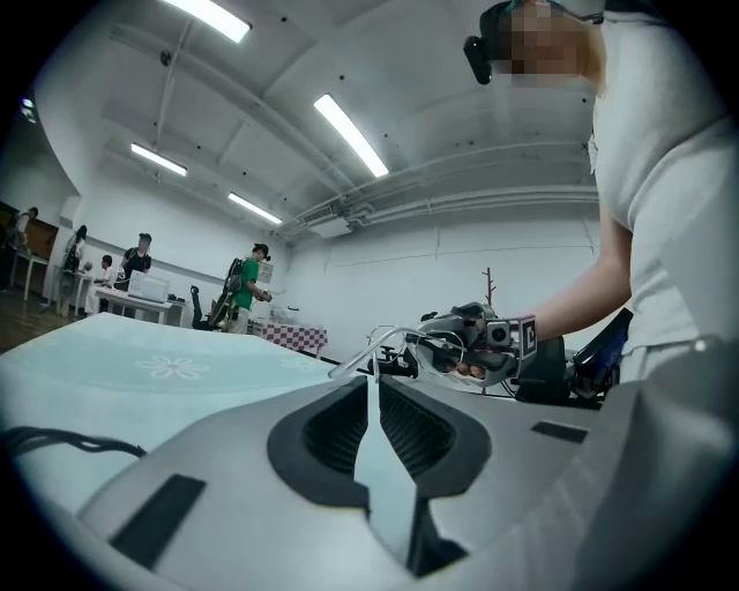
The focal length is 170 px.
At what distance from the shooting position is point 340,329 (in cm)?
352.3

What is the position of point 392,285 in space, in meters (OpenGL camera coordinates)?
(0.332, 0.106, -3.193)

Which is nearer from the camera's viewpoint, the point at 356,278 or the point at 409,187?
the point at 409,187

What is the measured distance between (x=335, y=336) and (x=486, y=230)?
11.462 feet

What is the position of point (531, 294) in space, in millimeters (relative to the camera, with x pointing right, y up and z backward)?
(2309, -52, -2045)

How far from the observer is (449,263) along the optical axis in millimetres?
2772

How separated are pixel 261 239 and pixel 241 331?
10.936 feet

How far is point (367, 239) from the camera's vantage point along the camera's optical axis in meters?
3.729

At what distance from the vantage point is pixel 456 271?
8.821 feet

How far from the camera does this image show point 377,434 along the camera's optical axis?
0.209 meters

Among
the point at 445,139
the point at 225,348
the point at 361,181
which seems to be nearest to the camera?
the point at 225,348

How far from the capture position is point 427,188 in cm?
289.3

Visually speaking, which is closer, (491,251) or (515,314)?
(515,314)

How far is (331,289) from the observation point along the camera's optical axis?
12.782 feet

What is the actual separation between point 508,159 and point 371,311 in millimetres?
3494

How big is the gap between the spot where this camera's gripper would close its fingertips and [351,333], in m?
3.377

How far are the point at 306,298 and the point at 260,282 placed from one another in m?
1.437

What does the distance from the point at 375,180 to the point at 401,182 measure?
2.284 ft

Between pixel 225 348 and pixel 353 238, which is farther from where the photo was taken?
pixel 353 238

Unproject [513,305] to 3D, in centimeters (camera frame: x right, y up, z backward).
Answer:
(203.8, -20.5, -215.9)

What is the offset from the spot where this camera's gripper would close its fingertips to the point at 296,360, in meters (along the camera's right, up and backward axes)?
(-0.275, -0.185, -0.438)

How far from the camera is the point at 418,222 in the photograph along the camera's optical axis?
3228mm

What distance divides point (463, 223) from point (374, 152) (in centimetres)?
194.3

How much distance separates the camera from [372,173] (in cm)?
282.3

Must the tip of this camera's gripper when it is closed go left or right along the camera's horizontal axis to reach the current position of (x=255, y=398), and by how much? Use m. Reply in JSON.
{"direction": "left", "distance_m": 0.213}

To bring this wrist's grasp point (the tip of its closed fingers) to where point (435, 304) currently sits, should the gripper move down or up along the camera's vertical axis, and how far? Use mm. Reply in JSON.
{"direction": "down", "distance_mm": 154}

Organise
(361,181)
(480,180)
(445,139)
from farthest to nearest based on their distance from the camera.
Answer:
(361,181), (480,180), (445,139)
